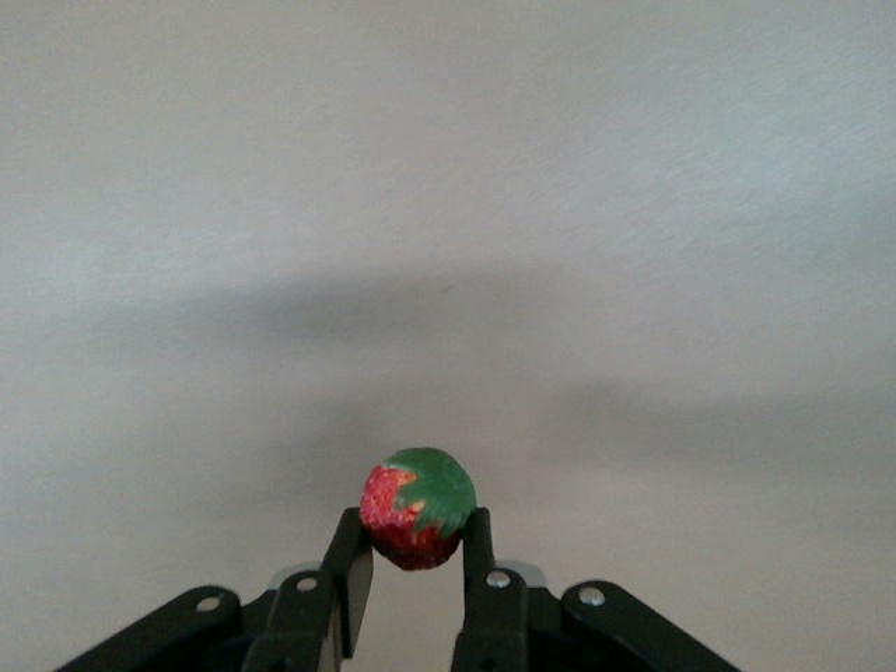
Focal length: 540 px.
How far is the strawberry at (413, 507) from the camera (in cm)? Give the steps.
Physical size: about 3.2 cm
Opposite edges: (390, 559), (440, 451)
Size in the image = sqrt((440 - 390)^2 + (559 - 451)^2) = 119 px
Distance from the camera = focal length * physical size / size in the image = 540 * 3.2 / 119 = 14.5 cm
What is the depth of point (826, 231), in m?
0.215
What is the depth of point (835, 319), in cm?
22.1
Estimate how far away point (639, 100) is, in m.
0.217
